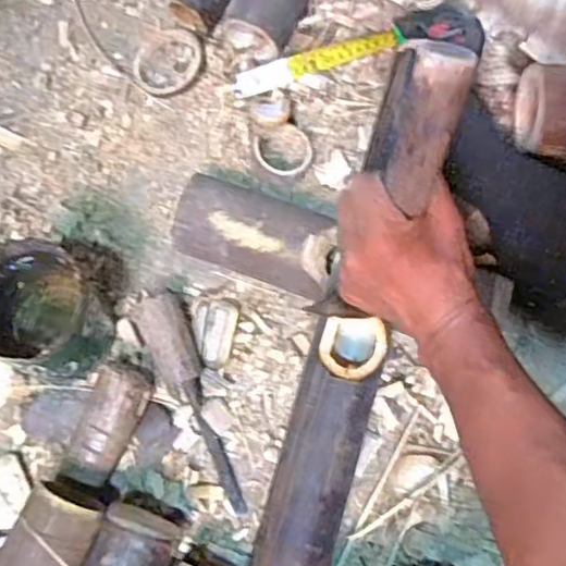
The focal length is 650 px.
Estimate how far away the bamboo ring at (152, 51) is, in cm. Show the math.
Edge pixels: (131, 63), (205, 63)
True size ≈ 7.6 cm
Apparent size = 205 - 131 = 74 px
Distance = focal length × true size / apparent size = 650 × 7.6 / 74 = 66.8 cm
